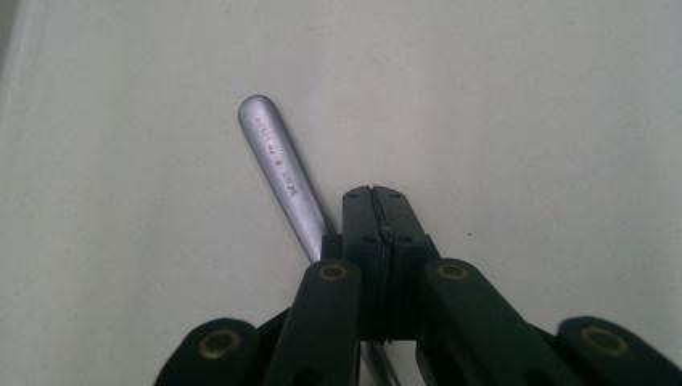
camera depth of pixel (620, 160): 11.3 centimetres
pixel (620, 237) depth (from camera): 10.9 centimetres
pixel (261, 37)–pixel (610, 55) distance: 12.3 centimetres
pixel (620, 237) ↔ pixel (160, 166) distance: 15.5 centimetres
